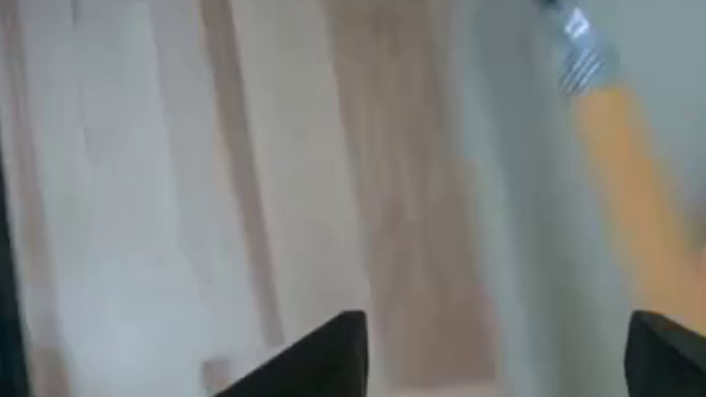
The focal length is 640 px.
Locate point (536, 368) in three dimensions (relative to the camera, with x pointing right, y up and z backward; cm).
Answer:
(7.0, -6.4, -23.2)

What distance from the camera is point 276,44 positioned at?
0.29 m

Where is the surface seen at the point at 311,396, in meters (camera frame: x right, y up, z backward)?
(-0.005, -0.023, -0.074)

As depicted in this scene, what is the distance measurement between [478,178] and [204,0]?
15.2cm

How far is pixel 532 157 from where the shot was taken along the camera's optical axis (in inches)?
9.37

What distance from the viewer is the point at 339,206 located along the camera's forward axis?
270 millimetres

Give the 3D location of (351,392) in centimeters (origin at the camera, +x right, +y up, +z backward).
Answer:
(0.0, -2.7, -8.9)

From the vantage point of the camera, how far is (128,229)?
31.1 centimetres

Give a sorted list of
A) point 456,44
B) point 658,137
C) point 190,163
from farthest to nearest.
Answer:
point 190,163
point 456,44
point 658,137

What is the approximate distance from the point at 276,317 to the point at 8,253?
0.500 feet

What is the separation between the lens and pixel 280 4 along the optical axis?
28.7 cm

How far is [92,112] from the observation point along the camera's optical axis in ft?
1.06

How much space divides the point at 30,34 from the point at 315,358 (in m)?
0.32

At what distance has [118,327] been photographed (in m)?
0.31

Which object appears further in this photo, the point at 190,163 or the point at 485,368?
the point at 190,163

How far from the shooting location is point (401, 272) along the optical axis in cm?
25.7

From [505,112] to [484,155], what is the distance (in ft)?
0.06

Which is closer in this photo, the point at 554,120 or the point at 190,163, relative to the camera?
the point at 554,120

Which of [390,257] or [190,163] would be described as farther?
[190,163]

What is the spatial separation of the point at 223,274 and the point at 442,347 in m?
0.10

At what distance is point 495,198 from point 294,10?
0.396 ft

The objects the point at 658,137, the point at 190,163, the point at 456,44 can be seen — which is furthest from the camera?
the point at 190,163

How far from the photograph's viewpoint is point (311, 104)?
27.8cm
